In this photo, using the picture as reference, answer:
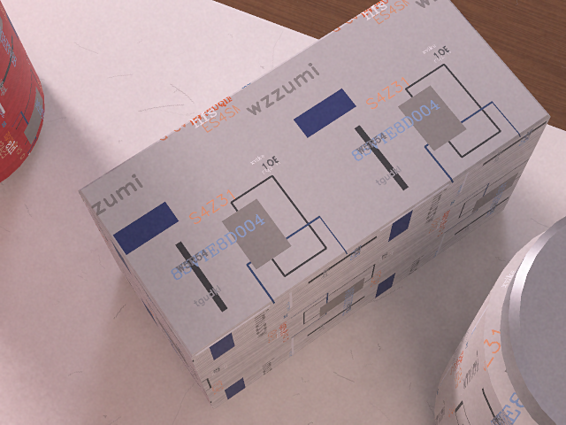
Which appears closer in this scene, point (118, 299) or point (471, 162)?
point (471, 162)

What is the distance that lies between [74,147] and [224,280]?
0.123 metres

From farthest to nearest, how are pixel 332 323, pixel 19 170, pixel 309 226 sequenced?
1. pixel 19 170
2. pixel 332 323
3. pixel 309 226

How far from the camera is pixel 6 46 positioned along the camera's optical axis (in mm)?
339

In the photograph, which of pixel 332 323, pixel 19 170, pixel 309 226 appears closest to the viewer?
pixel 309 226

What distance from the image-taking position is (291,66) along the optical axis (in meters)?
0.312

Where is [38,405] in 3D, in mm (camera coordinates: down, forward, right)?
(64, 358, -81)

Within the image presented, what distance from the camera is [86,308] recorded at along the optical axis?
1.210 feet

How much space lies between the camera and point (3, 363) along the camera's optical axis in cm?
36.3

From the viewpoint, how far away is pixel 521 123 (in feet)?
1.000

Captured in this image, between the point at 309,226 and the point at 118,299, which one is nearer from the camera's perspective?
the point at 309,226

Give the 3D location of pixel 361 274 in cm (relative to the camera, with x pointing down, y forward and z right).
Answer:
(1.9, 32.5, 2.4)

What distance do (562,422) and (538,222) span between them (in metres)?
0.157

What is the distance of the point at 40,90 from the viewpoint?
1.260ft

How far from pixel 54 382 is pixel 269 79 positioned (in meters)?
0.129

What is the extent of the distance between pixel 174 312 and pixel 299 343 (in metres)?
0.075

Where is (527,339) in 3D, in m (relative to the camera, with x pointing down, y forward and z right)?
(0.027, 0.233, 0.053)

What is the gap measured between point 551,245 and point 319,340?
0.448 ft

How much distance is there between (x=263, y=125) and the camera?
30.6cm

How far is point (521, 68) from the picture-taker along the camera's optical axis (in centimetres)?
122.1

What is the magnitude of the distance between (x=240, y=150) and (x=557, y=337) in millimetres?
110

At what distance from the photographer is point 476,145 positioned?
30.3cm
